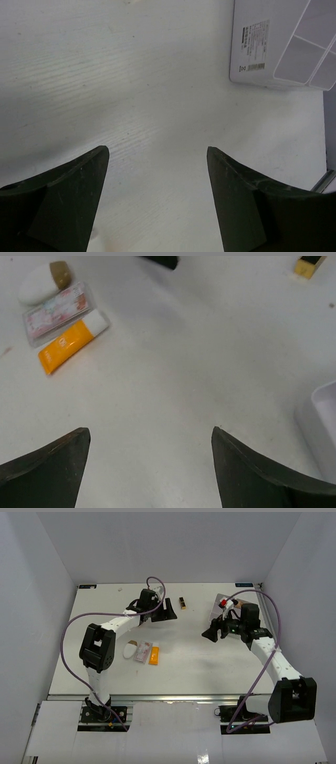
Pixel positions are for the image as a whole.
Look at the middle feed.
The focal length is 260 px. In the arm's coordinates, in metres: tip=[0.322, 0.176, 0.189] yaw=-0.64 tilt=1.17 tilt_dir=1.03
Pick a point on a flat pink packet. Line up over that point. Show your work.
Flat pink packet: at (56, 311)
Going straight down, the gripper lands at: (189, 457)
Offset right in the picture ≈ -0.197 m
Offset up in the picture ≈ 0.223 m
Picture right, in the arm's axes = (cos(yaw), sin(yaw)) = (cos(-0.64), sin(-0.64)) = (0.802, -0.597)
Picture up, in the arm's axes = (-sin(yaw), cos(yaw)) = (0.597, 0.802)
Move = offset right · picture right + offset up · picture up = -0.197 · (0.802, -0.597) + 0.223 · (0.597, 0.802) = (-0.025, 0.296) m
New position = tip + move = (0.322, 0.176) + (-0.025, 0.296) = (0.297, 0.472) m
Distance to move = √((-0.025)² + 0.296²) = 0.297 m
Already lined up (within 0.02 m)? 0.297 ≥ 0.02, so no
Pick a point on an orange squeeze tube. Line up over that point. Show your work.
Orange squeeze tube: at (73, 341)
Going straight down, the gripper lands at: (189, 457)
Offset right in the picture ≈ -0.161 m
Offset up in the picture ≈ 0.164 m
Picture right, in the arm's axes = (cos(yaw), sin(yaw)) = (cos(-0.64), sin(-0.64)) = (0.802, -0.597)
Picture up, in the arm's axes = (-sin(yaw), cos(yaw)) = (0.597, 0.802)
Move = offset right · picture right + offset up · picture up = -0.161 · (0.802, -0.597) + 0.164 · (0.597, 0.802) = (-0.031, 0.228) m
New position = tip + move = (0.322, 0.176) + (-0.031, 0.228) = (0.291, 0.404) m
Distance to move = √((-0.031)² + 0.228²) = 0.230 m
Already lined up (within 0.02 m)? 0.230 ≥ 0.02, so no
